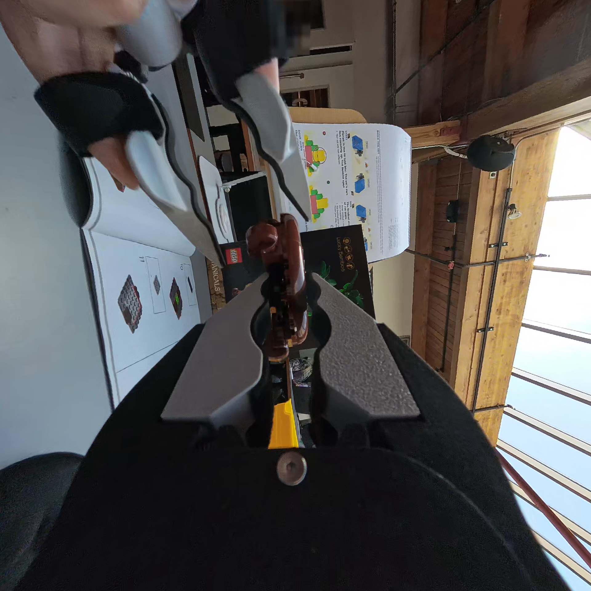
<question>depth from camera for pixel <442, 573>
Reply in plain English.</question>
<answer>From the viewpoint of this photo, pixel <442, 573> is 0.04 metres away.</answer>
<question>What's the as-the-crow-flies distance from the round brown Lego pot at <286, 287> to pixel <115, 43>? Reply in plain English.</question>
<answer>The 3D distance between the round brown Lego pot at <286, 287> and pixel <115, 43> comes to 0.13 metres.</answer>
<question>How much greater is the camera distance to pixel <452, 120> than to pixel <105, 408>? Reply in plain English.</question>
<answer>Taking pixel <105, 408> as the reference, pixel <452, 120> is farther away by 2.38 metres.</answer>
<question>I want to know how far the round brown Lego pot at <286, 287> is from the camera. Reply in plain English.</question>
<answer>Seen from the camera, the round brown Lego pot at <286, 287> lies at a depth of 0.12 metres.</answer>
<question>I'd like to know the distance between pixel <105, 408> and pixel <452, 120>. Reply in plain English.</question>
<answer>Going straight from pixel <105, 408> to pixel <452, 120> covers 3.49 metres.</answer>
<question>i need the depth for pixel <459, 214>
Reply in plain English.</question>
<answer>The distance between the camera and pixel <459, 214> comes out to 3.55 metres.</answer>
